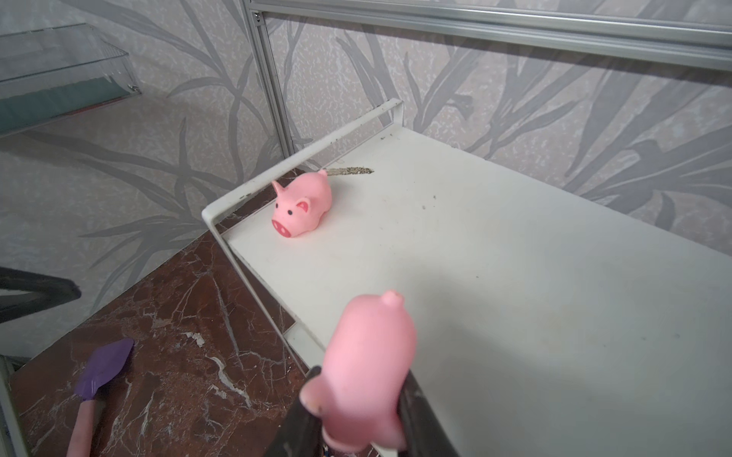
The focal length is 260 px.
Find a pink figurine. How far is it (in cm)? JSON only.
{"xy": [352, 395], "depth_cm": 7.3}
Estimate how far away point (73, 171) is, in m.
0.470
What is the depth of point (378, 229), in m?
0.179
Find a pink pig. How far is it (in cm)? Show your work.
Pixel: (303, 200)
Edge pixels: (274, 211), (331, 197)
Size in the image = sqrt((331 - 274)**2 + (211 - 197)**2) = 59 px
Real size ~ 3.9 cm
Distance = focal length * real size / size in the image = 260 * 3.9 / 59 = 17.2 cm
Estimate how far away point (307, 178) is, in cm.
17.6
